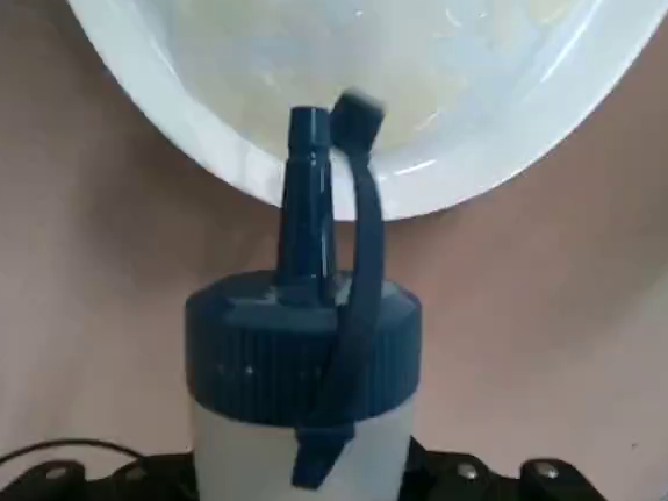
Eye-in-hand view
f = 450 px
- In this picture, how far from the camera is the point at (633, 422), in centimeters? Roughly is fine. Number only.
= 44
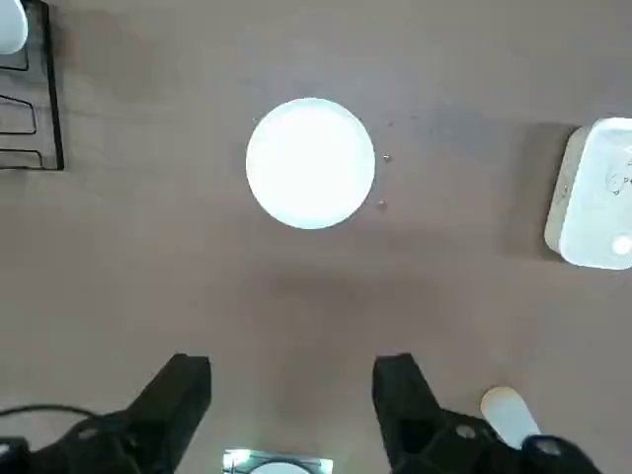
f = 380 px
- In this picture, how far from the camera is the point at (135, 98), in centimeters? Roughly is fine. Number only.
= 55
